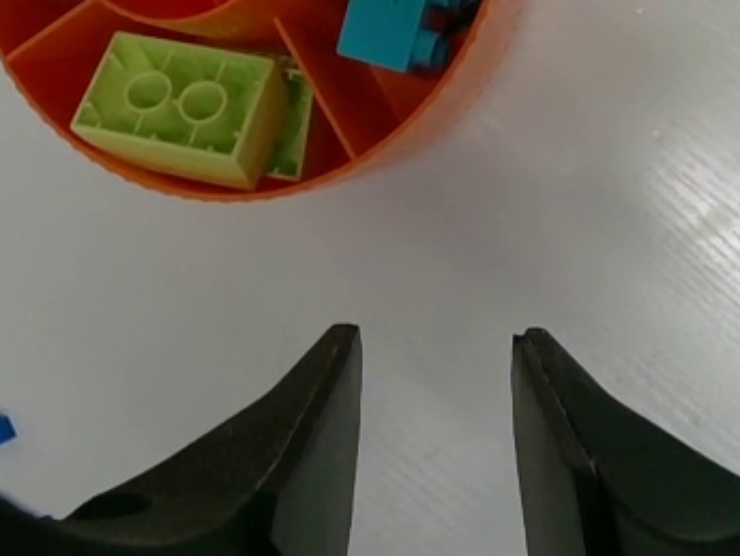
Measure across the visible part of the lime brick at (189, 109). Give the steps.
True span ≈ 5.2 cm
Endpoints: (88, 87), (277, 128)
Span in pixels = √((277 - 88)² + (128 - 87)²) = 193 px
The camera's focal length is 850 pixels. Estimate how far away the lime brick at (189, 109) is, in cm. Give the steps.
Depth = focal length · true span / span in pixels = 850 · 5.2 / 193 = 22.9 cm
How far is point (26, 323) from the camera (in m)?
0.342
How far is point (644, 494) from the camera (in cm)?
7.6
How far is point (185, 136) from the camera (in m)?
0.226
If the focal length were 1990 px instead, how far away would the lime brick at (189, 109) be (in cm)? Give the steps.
Depth = focal length · true span / span in pixels = 1990 · 5.2 / 193 = 53.6 cm
